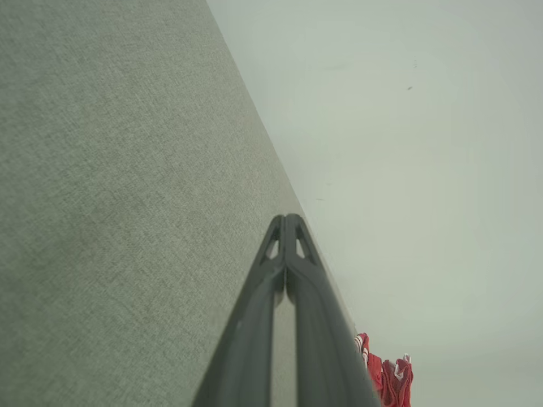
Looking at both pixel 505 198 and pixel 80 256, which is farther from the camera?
pixel 505 198

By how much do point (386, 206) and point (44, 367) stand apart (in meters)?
0.671

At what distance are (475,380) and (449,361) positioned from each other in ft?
0.561

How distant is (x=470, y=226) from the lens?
2.157ft

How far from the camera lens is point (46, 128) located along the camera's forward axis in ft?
0.475

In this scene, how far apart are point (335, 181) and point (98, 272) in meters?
0.563

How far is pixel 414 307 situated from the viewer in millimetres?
810

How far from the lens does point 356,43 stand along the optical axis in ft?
1.692

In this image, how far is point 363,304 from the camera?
82.9 cm

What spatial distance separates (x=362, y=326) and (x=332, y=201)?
0.481 metres

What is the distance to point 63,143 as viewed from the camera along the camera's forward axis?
15.1cm

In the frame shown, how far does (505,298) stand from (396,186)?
520 millimetres

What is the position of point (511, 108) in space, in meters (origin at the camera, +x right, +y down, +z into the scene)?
(0.483, -0.193, 0.522)

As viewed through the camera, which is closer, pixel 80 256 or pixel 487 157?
pixel 80 256

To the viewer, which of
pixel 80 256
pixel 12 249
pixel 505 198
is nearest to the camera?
pixel 12 249

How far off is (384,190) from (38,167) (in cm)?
63.9

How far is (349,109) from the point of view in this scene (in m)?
0.572

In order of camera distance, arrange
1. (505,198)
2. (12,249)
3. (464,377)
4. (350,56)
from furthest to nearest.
(464,377) > (505,198) > (350,56) > (12,249)

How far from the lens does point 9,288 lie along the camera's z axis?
0.386 feet

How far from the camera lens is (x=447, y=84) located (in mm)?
526

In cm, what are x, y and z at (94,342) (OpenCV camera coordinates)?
(-9.2, 7.3, 14.0)

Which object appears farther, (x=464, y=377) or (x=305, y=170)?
(x=464, y=377)

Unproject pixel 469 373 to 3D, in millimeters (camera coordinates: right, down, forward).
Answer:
(735, 632, 930)
